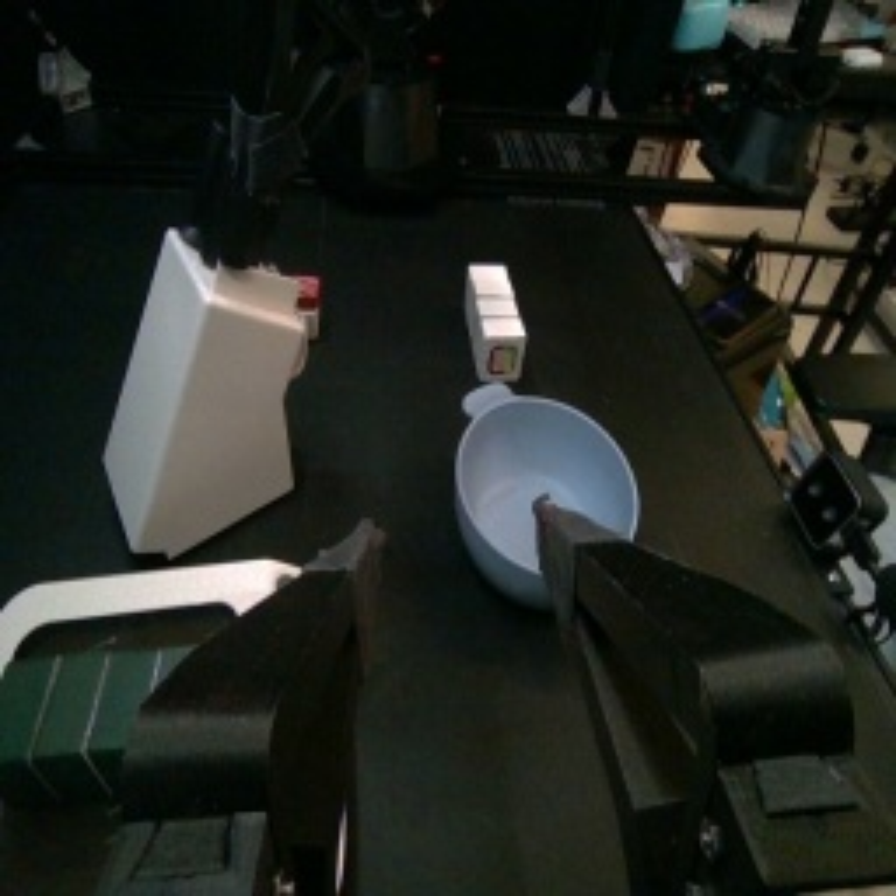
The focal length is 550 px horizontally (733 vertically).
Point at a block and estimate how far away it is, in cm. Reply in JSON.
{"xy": [197, 369], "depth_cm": 31.7}
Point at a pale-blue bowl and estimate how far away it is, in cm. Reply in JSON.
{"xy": [530, 439], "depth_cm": 42.3}
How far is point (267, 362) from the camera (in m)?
0.34
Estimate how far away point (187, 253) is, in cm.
32.0
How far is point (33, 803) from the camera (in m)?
0.28
